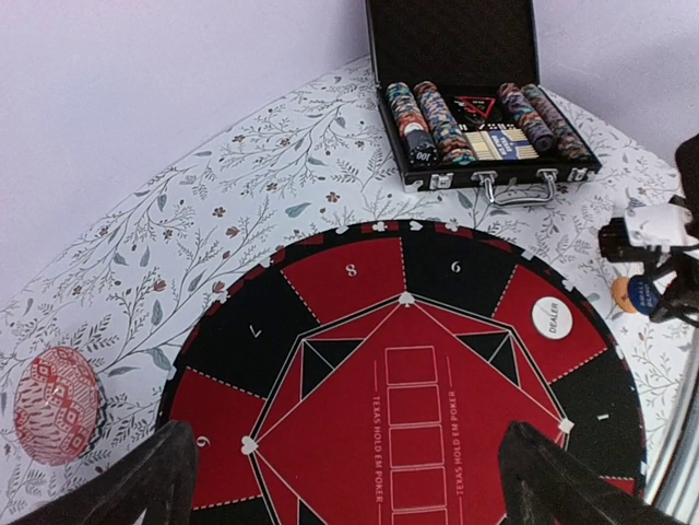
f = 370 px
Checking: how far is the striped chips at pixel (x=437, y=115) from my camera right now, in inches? 18.4 inches
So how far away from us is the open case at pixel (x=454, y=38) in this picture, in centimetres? 51.0 centimetres
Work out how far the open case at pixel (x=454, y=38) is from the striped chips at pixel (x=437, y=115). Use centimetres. 17.2 centimetres
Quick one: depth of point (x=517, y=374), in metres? 0.313 metres
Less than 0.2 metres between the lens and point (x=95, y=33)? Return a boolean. false
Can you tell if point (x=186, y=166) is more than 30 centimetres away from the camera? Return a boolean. true
